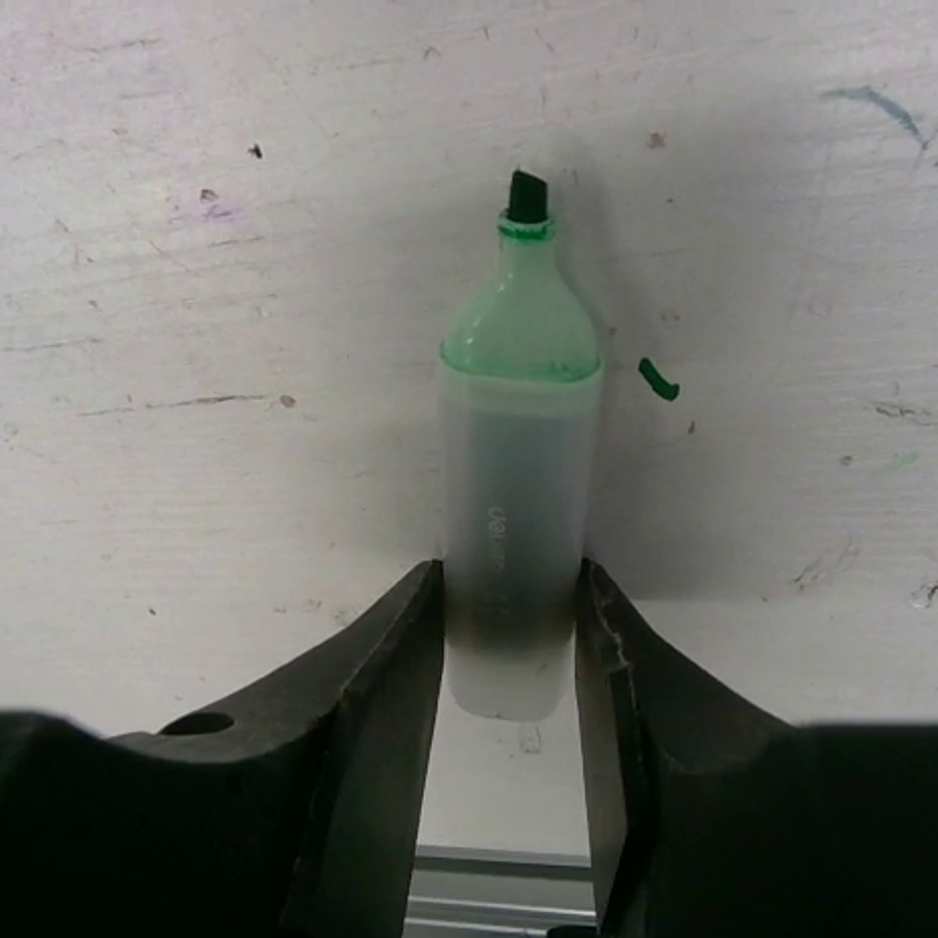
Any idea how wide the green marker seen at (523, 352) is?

roughly 2.2 cm

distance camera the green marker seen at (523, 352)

roughly 10.8 cm

